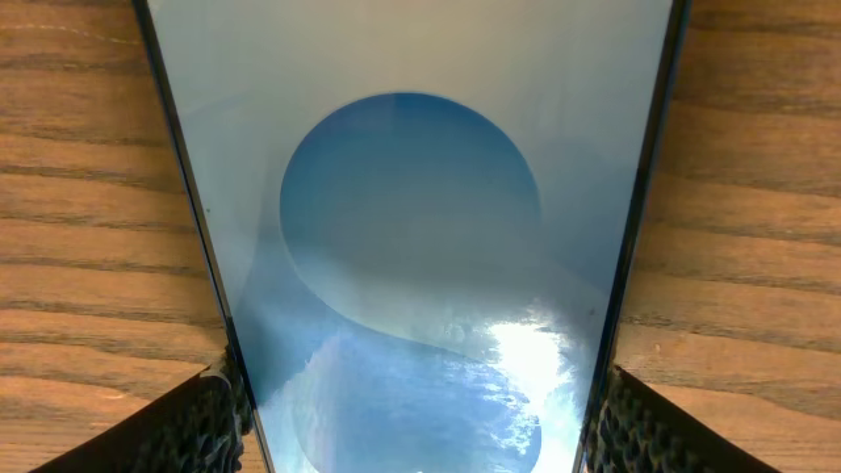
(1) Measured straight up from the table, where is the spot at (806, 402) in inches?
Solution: 0.0 inches
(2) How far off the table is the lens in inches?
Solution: 2.9 inches
